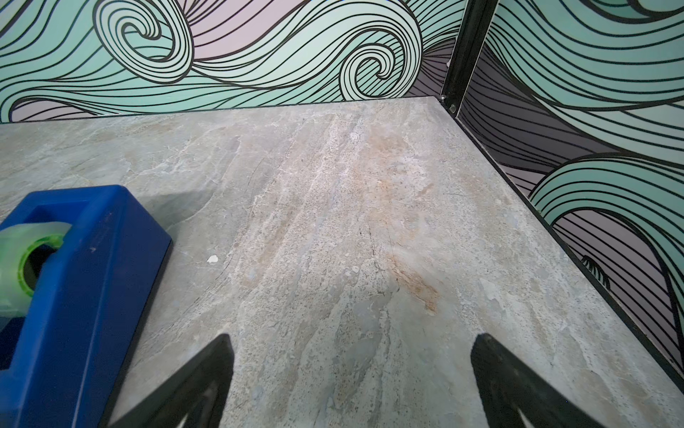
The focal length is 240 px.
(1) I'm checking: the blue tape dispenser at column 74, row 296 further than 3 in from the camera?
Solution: yep
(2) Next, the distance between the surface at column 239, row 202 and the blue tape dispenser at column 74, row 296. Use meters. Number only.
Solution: 0.142
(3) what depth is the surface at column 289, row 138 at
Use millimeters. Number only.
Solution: 340
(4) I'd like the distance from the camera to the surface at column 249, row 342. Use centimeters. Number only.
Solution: 16.9
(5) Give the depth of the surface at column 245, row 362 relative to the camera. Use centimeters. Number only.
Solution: 16.2
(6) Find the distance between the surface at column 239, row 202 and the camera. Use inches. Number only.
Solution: 10.1
